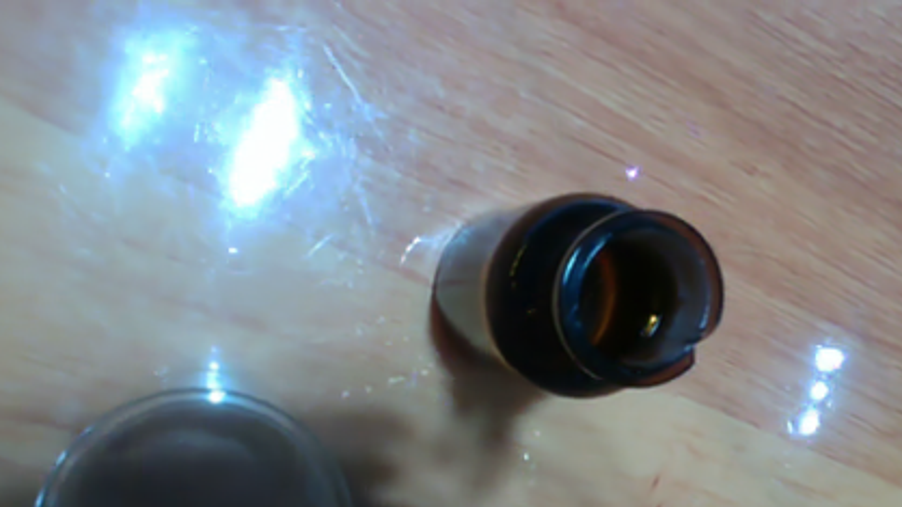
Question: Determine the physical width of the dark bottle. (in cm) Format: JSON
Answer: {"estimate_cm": 5.2}

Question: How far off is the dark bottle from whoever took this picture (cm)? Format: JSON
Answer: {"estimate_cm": 22.6}

